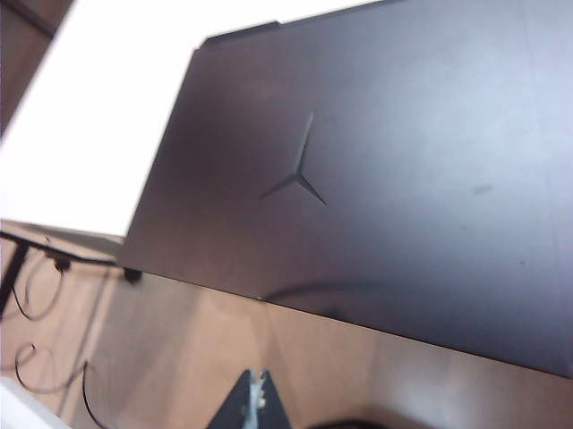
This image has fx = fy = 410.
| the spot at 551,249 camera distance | 0.204 meters |
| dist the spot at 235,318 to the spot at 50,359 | 0.927 meters |
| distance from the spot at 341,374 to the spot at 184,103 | 0.835 meters |
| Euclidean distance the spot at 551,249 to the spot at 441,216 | 0.057 meters |
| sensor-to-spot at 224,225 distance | 0.330 meters |
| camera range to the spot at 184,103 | 0.424 meters |
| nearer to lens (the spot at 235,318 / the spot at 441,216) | the spot at 441,216 |
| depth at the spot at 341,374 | 1.031 meters |
